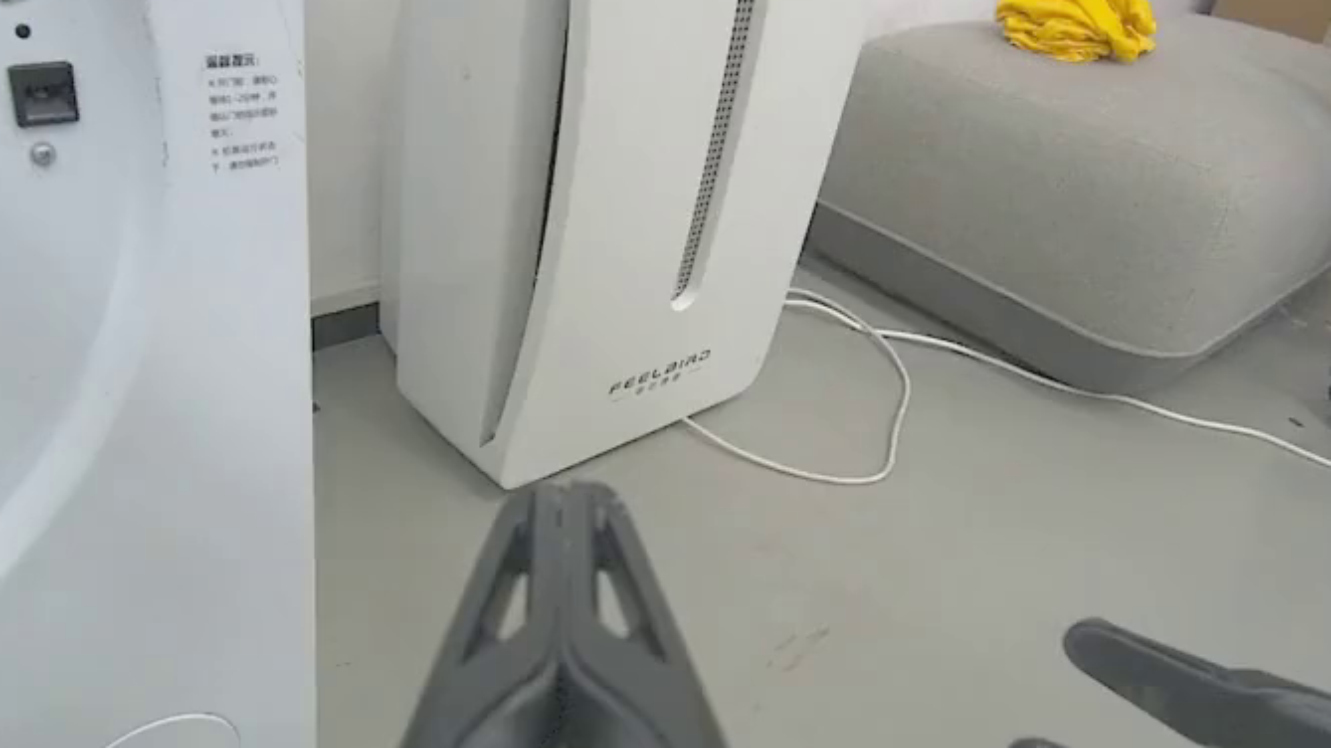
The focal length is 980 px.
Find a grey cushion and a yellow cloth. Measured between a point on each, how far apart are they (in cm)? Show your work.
Grey cushion: at (1107, 203), depth ≈ 113.6 cm
Yellow cloth: at (1073, 14), depth ≈ 124.5 cm
Gap in the image plane ≈ 27.8 cm
Depth gap = 124.5 - 113.6 = 10.9 cm
Straight-line distance = √(gap in the image plane² + depth gap²) = √(27.8² + 10.9²) = 29.9 cm
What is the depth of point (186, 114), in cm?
37.2
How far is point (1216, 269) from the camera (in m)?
1.11
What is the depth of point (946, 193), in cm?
127.5
